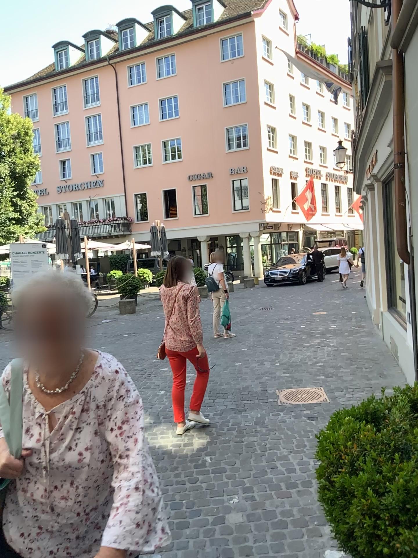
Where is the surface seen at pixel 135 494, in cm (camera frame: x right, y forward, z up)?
(-21, 127, -59)

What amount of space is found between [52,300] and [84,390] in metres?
0.28

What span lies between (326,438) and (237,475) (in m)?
2.13

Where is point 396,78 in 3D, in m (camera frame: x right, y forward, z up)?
(1.75, 4.36, 1.86)

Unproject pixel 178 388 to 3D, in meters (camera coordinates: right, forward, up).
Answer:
(-0.29, 4.27, -1.02)

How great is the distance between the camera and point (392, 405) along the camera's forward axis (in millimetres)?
1468

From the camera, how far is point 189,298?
4.16 metres

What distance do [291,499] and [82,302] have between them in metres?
2.22

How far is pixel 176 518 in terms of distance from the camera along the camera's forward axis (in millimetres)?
2824

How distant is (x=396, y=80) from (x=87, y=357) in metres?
4.21

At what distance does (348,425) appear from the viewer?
1.38 m

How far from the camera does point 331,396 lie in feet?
15.3

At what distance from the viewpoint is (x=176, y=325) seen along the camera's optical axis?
416 cm

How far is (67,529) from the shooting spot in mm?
1311

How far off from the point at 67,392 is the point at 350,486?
2.64 feet

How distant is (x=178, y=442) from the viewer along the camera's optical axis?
4016mm

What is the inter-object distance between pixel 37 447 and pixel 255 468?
237cm

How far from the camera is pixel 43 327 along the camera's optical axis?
4.03ft
